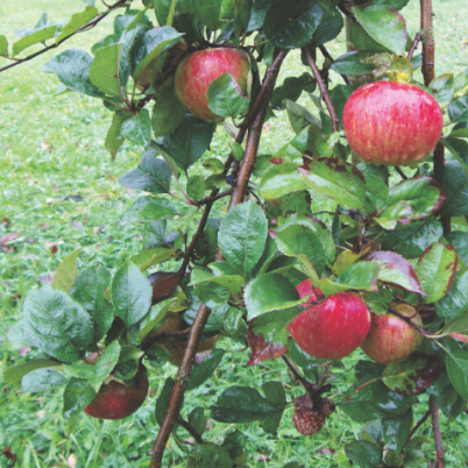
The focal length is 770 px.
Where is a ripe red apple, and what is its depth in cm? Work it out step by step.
Location: (392, 122)
Edge pixels: (342, 117), (441, 129)
Apparent size = sqrt((441 - 342)**2 + (129 - 117)**2) = 100 px
True size ~ 8.2 cm
Distance from the camera = focal length * true size / apparent size = 770 * 8.2 / 100 = 63.1 cm
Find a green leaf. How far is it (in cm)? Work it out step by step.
Location: (243, 236)
Edge pixels: (240, 273), (247, 201)
Apparent size = sqrt((247 - 240)**2 + (273 - 201)**2) = 72 px
True size ~ 5.7 cm
Distance from the camera = focal length * true size / apparent size = 770 * 5.7 / 72 = 61.0 cm
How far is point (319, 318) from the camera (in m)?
0.577
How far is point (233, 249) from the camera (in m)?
0.611
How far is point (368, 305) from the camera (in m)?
0.608
